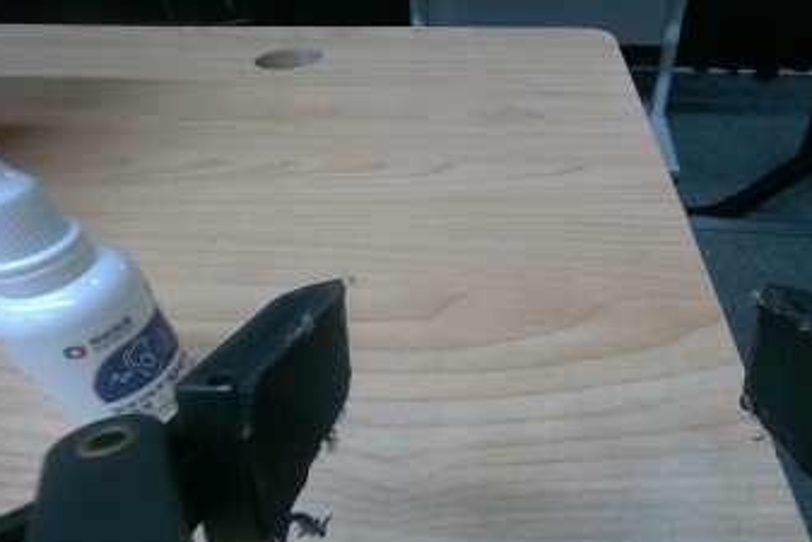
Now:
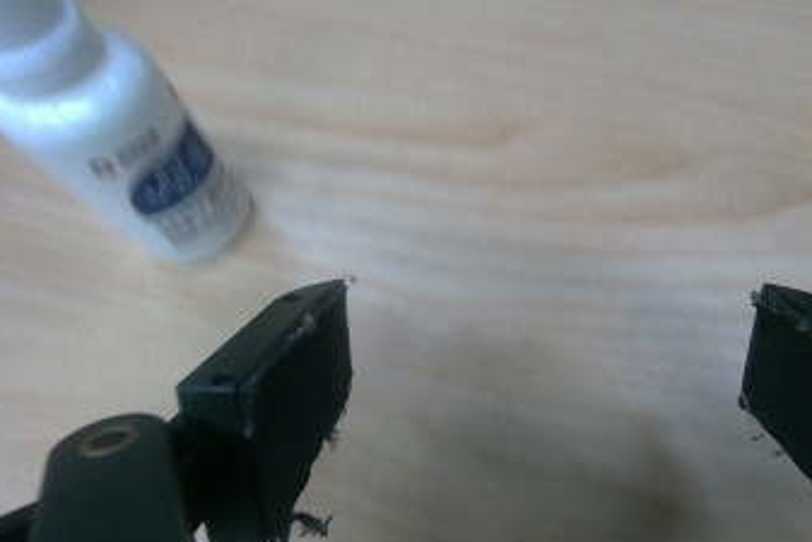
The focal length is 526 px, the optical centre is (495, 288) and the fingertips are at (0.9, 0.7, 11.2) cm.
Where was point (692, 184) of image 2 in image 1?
[607, 327]
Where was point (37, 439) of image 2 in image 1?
out of view
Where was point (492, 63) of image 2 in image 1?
[424, 256]
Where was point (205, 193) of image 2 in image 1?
[167, 379]
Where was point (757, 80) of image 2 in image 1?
[641, 245]
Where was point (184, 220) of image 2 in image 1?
[143, 404]
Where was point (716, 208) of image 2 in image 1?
[631, 343]
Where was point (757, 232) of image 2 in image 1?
[670, 358]
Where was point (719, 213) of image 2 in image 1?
[634, 346]
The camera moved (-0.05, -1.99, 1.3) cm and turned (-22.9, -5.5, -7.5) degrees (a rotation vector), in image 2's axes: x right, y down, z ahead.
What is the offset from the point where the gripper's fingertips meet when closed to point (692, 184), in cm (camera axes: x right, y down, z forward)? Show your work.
Match in image 1: (607, 327)
Lens distortion: small
With the camera's turn undone = (607, 327) rotated by (22.9, 5.5, 7.5) degrees = (676, 129)
Parallax in y = 129 - 184 = -55 px
Pixels from centre = 129 - 288 = -159 px
Depth = (focal length · move down - pixels from centre · move ahead) / parallax = (526 · (-1.99) - (-159) · 1.3) / (-55) = (-1046.74 - (-206.7)) / (-55) = -840.04 / (-55) = 15.3 cm
Right of the camera = (x - centre x) · depth / focal length = (692 - 495) · 15.3 / 526 = 5.7 cm
Down from the camera = (y - centre y) · depth / focal length = (184 - 288) · 15.3 / 526 = -3.0 cm
From the fingertips = (right, down, depth) - fingertips = (5.7, -3.0, 15.3) - (0.9, 0.7, 11.2) = (4.8, -3.7, 4.1) cm
Between the fingers? no
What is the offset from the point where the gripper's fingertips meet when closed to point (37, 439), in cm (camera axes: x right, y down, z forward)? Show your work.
Match in image 1: out of view, so can't triangulate
Depth ≈ 12.0 cm
Right of the camera ≈ -10.6 cm
Down from the camera ≈ 3.5 cm
From the fingertips = (right, down, depth) - fingertips = (-10.6, 3.5, 12.0) - (0.9, 0.7, 11.2) = (-11.5, 2.8, 0.8) cm
Between the fingers? no
